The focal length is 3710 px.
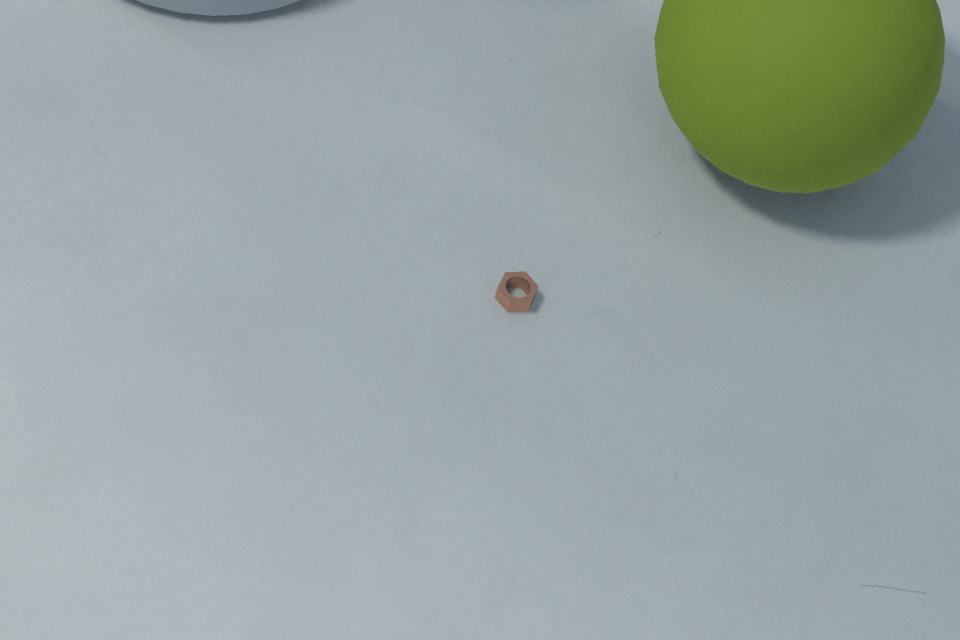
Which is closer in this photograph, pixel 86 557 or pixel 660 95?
pixel 86 557

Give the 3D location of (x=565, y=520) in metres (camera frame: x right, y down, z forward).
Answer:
(0.022, 0.051, 0.943)

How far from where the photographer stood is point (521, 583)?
36.64 inches

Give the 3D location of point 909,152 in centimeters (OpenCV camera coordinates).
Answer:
(11.9, -4.6, 102.8)

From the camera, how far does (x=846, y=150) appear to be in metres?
0.971

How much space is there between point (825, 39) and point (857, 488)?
0.383ft

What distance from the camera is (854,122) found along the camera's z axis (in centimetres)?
96.5

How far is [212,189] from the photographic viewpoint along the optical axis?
0.982 metres

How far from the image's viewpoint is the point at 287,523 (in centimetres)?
92.9

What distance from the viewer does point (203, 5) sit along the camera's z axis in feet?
3.298

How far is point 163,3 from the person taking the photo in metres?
1.006

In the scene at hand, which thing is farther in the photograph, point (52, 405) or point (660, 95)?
point (660, 95)

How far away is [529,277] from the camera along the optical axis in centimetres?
97.7

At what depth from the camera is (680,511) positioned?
95.0 centimetres

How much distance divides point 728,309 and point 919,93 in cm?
7.6

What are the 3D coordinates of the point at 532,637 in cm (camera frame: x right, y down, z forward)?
(1.3, 7.9, 92.2)

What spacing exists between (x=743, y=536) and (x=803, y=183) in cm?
10.0

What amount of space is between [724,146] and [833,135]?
1.18 inches

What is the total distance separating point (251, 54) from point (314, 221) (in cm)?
5.7

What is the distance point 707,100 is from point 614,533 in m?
0.118
